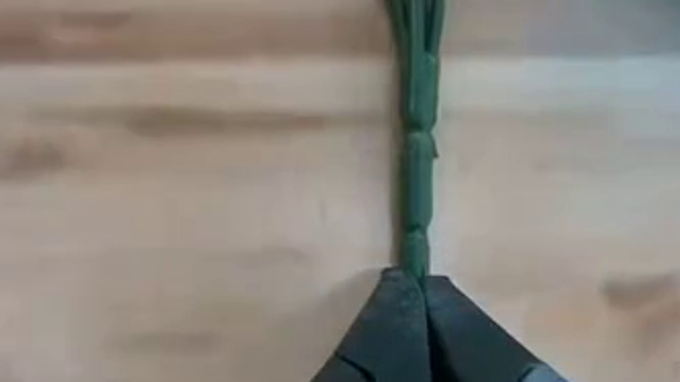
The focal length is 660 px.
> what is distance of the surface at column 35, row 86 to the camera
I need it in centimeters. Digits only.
9.3
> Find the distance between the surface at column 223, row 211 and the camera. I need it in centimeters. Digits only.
9.5
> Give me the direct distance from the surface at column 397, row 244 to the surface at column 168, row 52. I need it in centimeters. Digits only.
4.4
